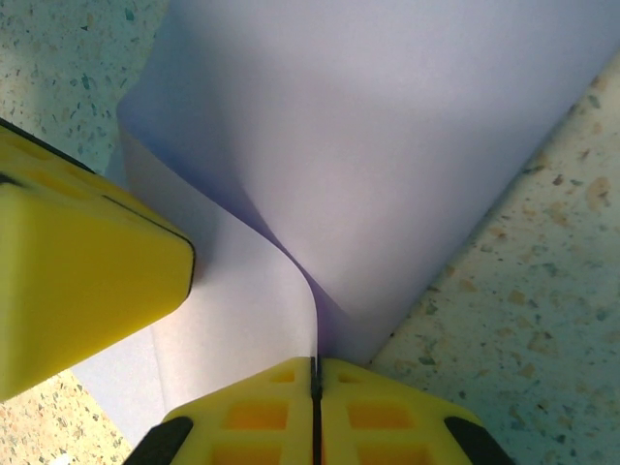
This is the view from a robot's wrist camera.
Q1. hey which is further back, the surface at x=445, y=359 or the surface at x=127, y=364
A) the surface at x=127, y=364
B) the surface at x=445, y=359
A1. A

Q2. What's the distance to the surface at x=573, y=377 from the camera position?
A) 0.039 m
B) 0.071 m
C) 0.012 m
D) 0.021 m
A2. B

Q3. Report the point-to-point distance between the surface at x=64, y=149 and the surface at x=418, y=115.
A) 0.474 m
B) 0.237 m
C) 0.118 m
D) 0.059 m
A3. C

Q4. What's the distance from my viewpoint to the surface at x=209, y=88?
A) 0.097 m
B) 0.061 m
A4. A

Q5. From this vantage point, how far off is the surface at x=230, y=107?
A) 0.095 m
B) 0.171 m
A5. A

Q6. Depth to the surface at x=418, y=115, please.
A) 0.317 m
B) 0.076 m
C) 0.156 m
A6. B

